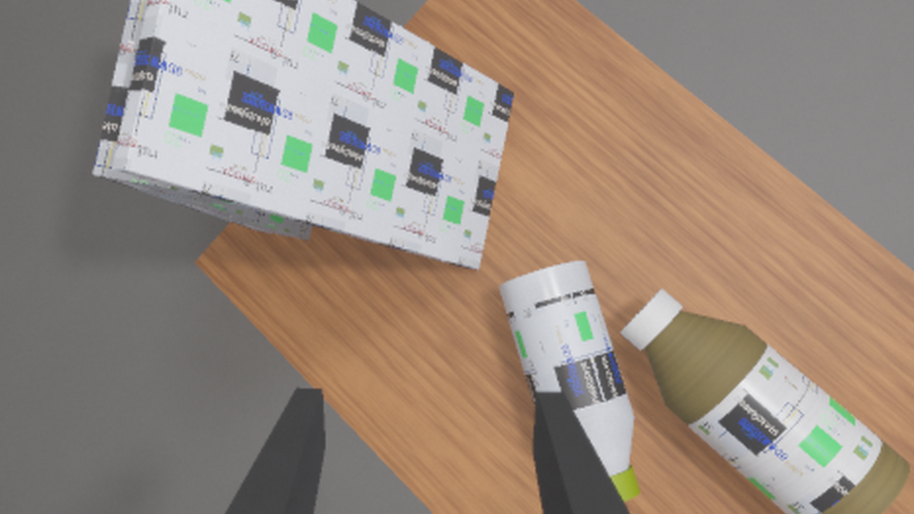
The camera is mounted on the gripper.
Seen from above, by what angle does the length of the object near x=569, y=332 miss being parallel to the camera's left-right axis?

74 deg

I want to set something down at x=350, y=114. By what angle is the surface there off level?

60 deg

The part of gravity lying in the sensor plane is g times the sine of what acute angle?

11 deg

